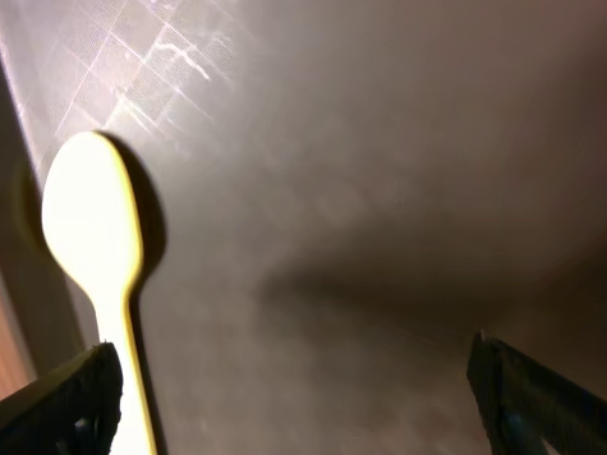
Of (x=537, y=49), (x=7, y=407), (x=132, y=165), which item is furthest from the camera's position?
(x=132, y=165)

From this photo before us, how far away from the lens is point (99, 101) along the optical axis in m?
0.122

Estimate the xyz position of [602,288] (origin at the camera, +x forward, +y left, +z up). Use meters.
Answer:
(0.120, -0.085, -0.017)

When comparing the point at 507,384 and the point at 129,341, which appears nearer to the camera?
the point at 507,384

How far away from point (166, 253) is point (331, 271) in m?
0.055

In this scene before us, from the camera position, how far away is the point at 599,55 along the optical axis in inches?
3.99

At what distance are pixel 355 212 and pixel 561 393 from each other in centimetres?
6.8

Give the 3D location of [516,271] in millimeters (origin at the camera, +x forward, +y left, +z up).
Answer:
(122, -62, -13)

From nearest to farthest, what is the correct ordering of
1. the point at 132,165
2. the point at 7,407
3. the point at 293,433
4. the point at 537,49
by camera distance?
the point at 7,407, the point at 537,49, the point at 132,165, the point at 293,433

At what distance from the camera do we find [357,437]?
0.151 meters

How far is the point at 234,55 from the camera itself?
113 millimetres

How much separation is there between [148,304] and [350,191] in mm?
81

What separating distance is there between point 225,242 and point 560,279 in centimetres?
10.0

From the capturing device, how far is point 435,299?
129 mm

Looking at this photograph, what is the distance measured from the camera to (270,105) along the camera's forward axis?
0.116 metres

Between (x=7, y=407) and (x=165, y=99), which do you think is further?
(x=165, y=99)

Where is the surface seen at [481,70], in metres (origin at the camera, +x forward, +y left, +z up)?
(0.106, -0.045, 0.040)

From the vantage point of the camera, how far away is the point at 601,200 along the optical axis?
0.112 m

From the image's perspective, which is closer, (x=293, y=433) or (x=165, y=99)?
(x=165, y=99)

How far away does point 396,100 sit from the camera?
11.1cm

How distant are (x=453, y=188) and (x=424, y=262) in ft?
0.078

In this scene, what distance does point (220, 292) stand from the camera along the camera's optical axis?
0.138 metres
